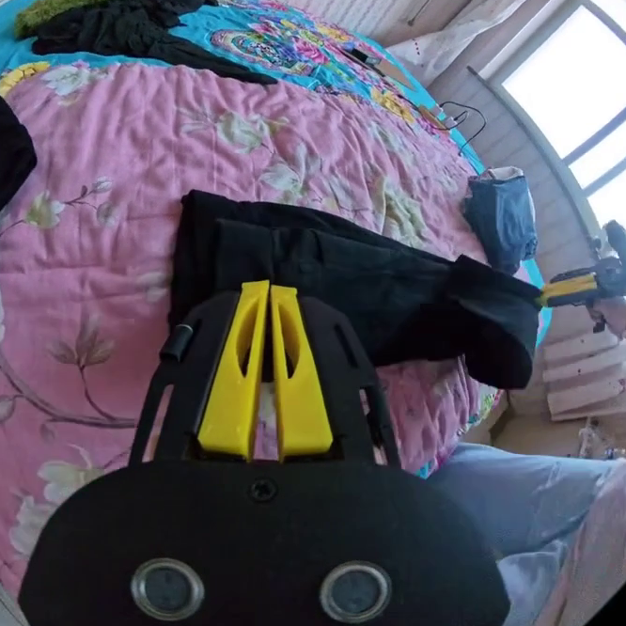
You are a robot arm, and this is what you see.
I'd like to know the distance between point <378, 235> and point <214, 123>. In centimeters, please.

38.8 centimeters

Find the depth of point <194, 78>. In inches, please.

15.8 inches

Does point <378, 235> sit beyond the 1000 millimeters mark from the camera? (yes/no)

no

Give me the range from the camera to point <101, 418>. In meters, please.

0.209 meters

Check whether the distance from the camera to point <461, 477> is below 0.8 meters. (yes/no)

yes

